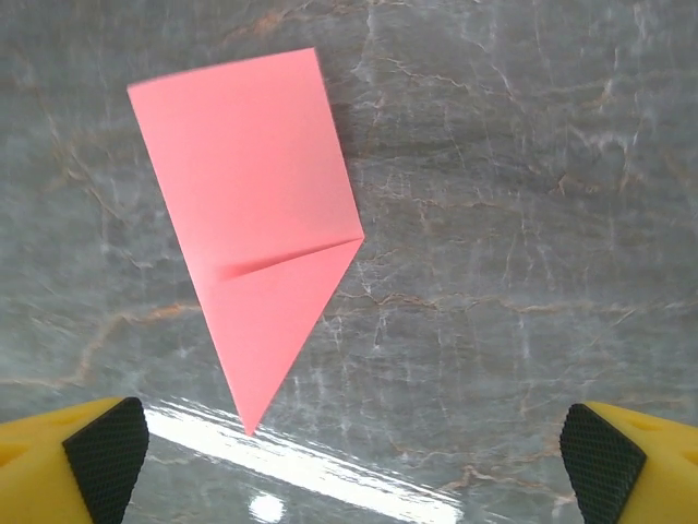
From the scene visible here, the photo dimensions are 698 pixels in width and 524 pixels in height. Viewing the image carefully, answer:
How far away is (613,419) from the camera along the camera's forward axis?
0.258 ft

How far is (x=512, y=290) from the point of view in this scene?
0.746 feet

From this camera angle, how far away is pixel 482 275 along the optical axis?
0.229m

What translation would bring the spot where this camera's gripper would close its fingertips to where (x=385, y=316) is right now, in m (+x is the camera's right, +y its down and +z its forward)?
(0.017, -0.004, 0.140)

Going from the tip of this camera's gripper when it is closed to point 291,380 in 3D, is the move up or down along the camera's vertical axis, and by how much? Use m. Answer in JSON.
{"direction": "down", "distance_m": 0.032}

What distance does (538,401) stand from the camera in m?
0.222

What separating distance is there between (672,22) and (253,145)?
23.3cm

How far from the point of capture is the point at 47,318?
0.833ft

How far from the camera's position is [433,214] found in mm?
234

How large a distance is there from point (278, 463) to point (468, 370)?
0.116 metres

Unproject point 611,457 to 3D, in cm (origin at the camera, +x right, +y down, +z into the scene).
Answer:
(4.7, 3.6, 7.7)

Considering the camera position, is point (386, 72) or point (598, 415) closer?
point (598, 415)

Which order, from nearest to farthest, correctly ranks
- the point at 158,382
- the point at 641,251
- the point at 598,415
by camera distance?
1. the point at 598,415
2. the point at 641,251
3. the point at 158,382

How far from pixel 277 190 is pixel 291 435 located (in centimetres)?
13.3

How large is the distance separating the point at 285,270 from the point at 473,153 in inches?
4.76

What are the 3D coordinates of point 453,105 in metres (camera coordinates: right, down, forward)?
(0.056, -0.085, 0.237)

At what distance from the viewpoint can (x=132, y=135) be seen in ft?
0.840

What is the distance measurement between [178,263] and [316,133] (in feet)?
0.360

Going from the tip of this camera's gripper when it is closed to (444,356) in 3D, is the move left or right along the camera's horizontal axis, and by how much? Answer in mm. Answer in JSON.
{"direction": "right", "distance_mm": 48}

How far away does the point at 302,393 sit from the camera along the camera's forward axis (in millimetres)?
235

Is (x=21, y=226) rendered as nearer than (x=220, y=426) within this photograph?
No

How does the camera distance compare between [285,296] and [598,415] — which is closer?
[598,415]

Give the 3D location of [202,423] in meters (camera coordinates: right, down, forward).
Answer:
(-0.086, 0.093, 0.240)

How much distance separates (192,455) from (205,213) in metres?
0.138

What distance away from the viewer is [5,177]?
26.3cm

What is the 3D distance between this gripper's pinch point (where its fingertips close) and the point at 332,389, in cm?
14.5

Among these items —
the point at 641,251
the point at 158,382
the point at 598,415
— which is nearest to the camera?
the point at 598,415
